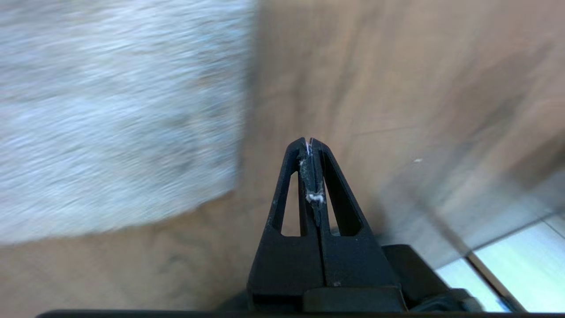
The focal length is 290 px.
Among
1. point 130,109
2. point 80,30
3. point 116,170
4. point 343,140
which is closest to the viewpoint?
point 80,30

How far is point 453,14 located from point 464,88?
0.14 metres

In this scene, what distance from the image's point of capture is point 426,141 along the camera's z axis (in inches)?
18.50

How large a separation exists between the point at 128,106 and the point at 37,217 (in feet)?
0.43

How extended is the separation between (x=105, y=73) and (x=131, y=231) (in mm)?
201

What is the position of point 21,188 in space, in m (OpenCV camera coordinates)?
(-0.202, 0.020, 0.217)

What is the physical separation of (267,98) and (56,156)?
177mm

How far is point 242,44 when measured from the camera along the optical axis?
22.1 cm

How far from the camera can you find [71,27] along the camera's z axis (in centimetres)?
16.6

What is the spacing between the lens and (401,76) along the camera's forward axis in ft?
1.10

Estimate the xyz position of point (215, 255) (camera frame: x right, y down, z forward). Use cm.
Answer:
(-10.6, 14.3, 44.3)

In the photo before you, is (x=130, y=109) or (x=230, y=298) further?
(x=230, y=298)

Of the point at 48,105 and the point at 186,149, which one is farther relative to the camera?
the point at 186,149

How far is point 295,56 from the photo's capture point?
25.7 centimetres

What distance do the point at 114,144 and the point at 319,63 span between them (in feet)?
0.63

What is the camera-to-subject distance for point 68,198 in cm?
23.8

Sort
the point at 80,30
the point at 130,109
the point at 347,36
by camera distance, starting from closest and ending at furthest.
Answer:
the point at 80,30 < the point at 130,109 < the point at 347,36

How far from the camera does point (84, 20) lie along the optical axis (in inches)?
6.57

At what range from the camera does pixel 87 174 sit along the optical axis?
0.752ft

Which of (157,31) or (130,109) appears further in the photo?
(130,109)

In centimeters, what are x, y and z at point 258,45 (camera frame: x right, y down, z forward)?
(-2.1, -9.6, 23.4)

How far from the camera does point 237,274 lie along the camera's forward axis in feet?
1.74

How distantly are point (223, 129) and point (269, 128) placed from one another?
0.06 m
